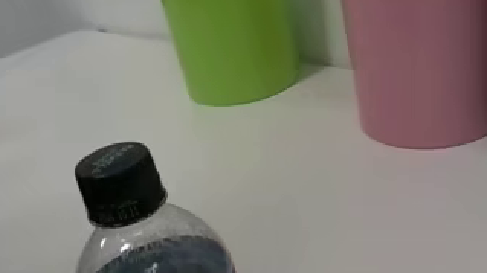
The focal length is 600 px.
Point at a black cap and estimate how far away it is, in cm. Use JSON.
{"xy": [110, 186], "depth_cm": 22.7}
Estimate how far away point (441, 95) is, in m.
0.54
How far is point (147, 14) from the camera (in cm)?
101.3
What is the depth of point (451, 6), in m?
0.50
